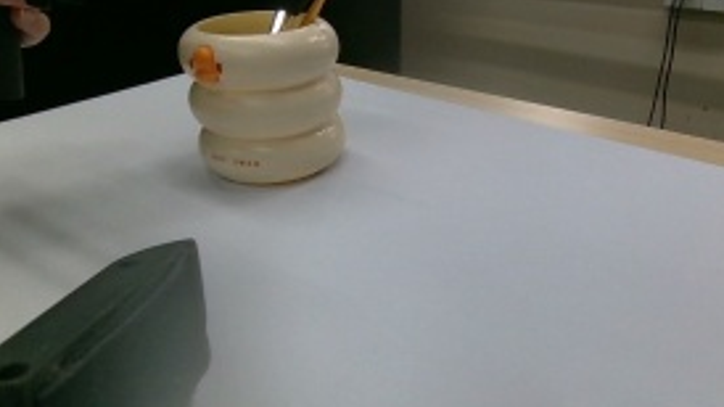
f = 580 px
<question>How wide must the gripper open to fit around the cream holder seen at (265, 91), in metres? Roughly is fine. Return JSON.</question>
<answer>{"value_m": 0.10}</answer>
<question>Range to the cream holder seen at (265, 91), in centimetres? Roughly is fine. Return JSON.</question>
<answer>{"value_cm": 35}</answer>
